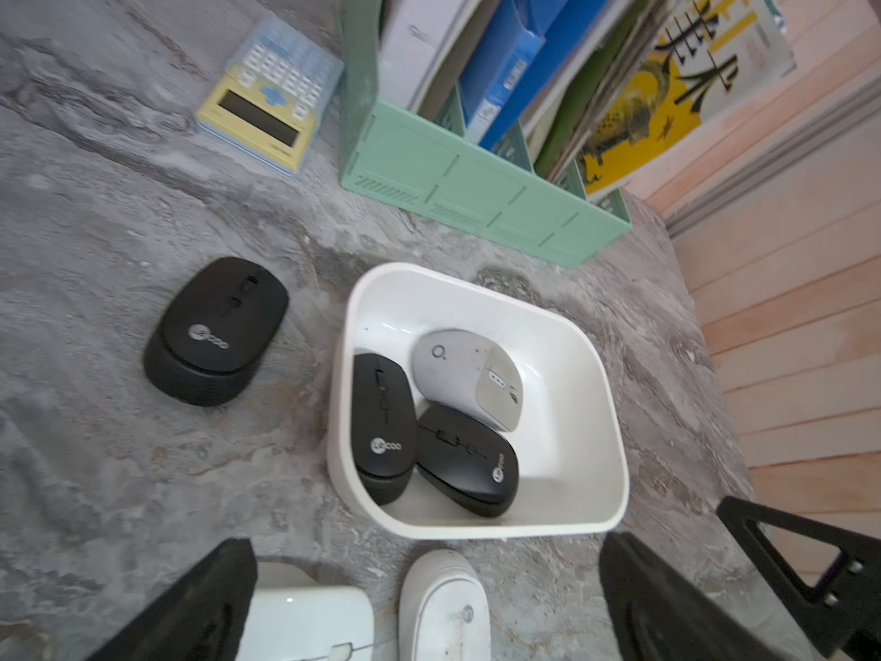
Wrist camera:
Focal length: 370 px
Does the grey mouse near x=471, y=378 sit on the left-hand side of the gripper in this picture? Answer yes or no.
no
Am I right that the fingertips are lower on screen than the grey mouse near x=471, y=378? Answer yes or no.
yes
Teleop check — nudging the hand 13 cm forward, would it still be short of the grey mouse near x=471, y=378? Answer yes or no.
yes
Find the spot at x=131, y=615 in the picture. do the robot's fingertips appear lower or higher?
higher
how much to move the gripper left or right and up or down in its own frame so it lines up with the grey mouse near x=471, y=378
right by 3.5 cm, down by 6.8 cm
